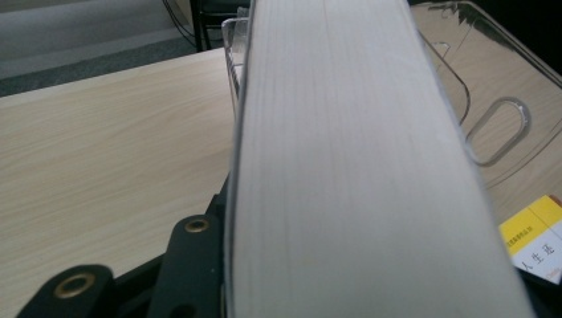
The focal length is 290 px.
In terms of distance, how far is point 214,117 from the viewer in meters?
0.357

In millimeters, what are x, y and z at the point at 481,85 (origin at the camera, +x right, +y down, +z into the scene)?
(309, -114, 440)

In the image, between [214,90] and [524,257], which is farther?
[214,90]

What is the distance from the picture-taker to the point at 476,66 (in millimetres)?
468

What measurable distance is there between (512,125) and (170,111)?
0.461m

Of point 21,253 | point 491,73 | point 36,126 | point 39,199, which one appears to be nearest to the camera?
point 21,253

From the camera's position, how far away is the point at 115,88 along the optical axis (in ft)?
1.216

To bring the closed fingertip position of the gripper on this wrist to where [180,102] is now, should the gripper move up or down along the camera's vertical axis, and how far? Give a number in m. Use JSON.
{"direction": "up", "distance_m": 0.080}

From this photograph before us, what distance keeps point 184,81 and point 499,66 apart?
0.501 m

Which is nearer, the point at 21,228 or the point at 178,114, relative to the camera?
the point at 21,228

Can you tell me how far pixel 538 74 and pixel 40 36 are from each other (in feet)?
5.648

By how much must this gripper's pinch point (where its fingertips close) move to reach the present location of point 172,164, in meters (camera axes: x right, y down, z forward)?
(-0.128, -0.001, 0.200)

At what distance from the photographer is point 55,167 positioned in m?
0.297

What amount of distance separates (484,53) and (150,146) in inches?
21.74

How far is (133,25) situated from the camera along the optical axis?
1.331 meters

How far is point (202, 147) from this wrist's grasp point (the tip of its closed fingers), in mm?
239

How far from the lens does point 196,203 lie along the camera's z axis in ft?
0.957

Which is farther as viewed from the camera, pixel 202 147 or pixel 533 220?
pixel 202 147

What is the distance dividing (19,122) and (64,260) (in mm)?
187

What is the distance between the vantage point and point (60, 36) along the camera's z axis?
127.6 centimetres

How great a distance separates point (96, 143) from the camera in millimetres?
319

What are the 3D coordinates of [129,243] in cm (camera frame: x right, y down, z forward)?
(-14.0, 7.7, 26.3)

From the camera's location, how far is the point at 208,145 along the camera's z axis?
0.333 meters

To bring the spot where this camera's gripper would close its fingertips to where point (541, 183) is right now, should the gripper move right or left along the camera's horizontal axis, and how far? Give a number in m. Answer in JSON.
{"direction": "right", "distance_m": 0.303}

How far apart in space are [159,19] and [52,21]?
432mm

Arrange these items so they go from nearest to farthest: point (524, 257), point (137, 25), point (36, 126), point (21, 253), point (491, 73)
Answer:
point (524, 257), point (21, 253), point (36, 126), point (491, 73), point (137, 25)

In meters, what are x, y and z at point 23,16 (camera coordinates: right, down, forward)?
(-1.053, -0.583, 1.169)
